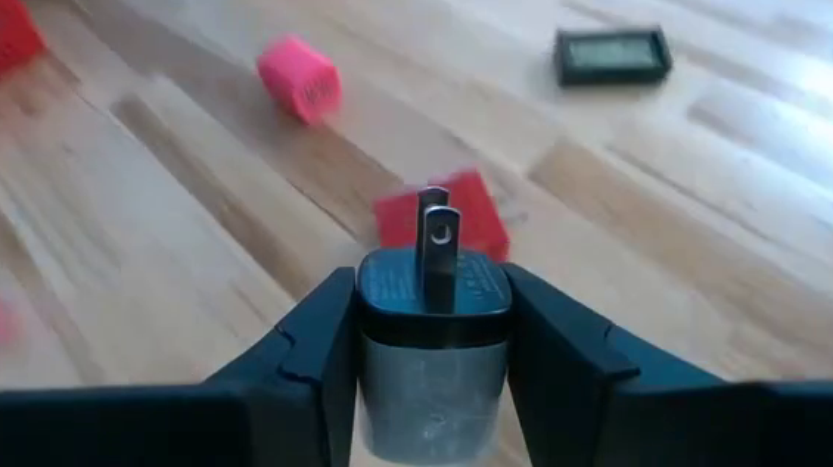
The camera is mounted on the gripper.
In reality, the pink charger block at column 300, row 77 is 3.7 cm wide.
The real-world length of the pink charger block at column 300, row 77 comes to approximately 5.4 cm.
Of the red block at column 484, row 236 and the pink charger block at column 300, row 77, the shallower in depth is the red block.
